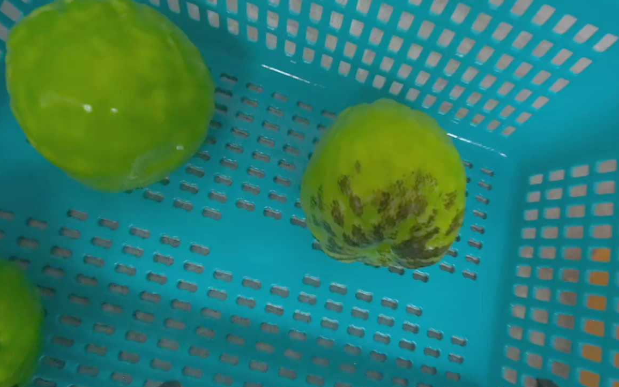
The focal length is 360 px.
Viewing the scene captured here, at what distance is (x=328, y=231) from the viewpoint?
0.488 feet

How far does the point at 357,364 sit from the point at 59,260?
0.491ft

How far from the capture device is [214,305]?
0.187 m

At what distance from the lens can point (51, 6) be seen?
0.492ft

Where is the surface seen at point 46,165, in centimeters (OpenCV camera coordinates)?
(-12.2, -1.3, 18.9)

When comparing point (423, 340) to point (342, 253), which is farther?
point (423, 340)

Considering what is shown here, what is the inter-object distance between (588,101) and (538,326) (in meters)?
0.112

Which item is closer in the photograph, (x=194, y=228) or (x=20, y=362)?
(x=20, y=362)

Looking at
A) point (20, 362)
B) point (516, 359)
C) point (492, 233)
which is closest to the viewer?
point (20, 362)

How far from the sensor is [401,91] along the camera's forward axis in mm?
202

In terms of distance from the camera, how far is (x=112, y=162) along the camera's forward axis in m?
0.150

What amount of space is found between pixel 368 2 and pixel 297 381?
0.178m

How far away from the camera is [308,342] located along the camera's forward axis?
187 millimetres

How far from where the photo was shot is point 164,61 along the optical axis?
147 millimetres

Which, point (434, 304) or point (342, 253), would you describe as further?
point (434, 304)

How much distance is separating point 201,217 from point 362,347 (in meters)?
0.104

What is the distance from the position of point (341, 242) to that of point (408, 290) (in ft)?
0.229

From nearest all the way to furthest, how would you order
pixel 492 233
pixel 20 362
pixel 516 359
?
pixel 20 362 < pixel 516 359 < pixel 492 233

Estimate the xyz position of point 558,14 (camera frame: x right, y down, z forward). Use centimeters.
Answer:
(10.6, -7.1, 13.8)

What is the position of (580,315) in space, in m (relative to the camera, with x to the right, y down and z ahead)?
(0.129, 0.055, 0.155)

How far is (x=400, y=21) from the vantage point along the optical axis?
17.0 centimetres

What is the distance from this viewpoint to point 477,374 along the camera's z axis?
0.189 metres

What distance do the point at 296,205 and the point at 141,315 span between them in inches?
3.44
